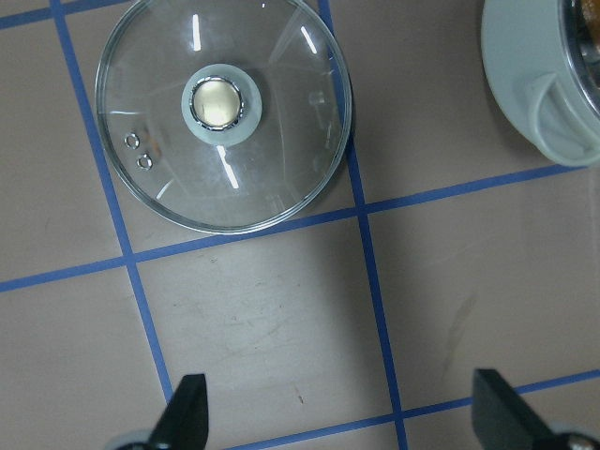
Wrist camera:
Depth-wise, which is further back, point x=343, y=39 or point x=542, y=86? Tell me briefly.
Point x=343, y=39, by depth.
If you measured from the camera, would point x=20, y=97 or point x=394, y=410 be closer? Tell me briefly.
Point x=20, y=97 is the nearer one.
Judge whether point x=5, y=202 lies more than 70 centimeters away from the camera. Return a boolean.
false
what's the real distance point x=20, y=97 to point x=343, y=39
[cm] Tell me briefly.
About 30.5 centimeters.
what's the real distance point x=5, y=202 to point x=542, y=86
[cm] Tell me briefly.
I get 47.7 centimeters.
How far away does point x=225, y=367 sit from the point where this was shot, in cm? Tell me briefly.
I'd say 46.1 centimeters.
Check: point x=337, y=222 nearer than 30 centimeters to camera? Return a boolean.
false
